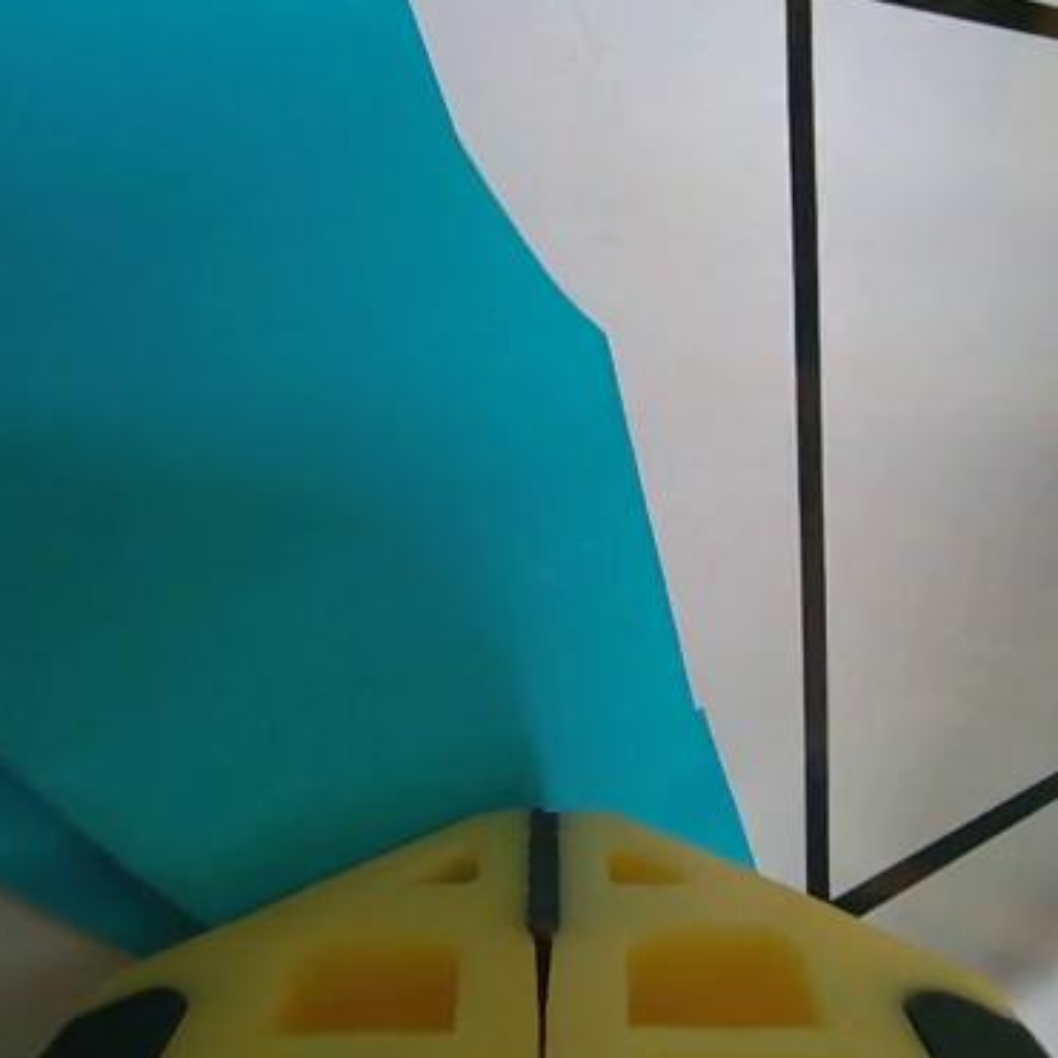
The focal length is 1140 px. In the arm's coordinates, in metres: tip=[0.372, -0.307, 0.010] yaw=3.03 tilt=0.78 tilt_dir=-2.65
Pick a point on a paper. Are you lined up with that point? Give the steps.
Paper: pixel (104, 333)
Where the gripper would land if it went straight down: (531, 858)
Offset right in the picture ≈ -0.035 m
Offset up in the picture ≈ 0.043 m
Picture right, in the arm's axes = (cos(yaw), sin(yaw)) = (cos(3.03), sin(3.03)) = (-0.994, 0.111)
Picture up, in the arm's axes = (-sin(yaw), cos(yaw)) = (-0.111, -0.994)
Move = offset right × picture right + offset up × picture up = -0.035 × (-0.994, 0.111) + 0.043 × (-0.111, -0.994) = (0.030, -0.047) m
Target = tip + move = (0.372, -0.307) + (0.030, -0.047) = (0.402, -0.354) m
Distance to move = √(0.030² + (-0.047)²) = 0.056 m
Lined up (within 0.02 m)? 0.056 ≥ 0.02, so no
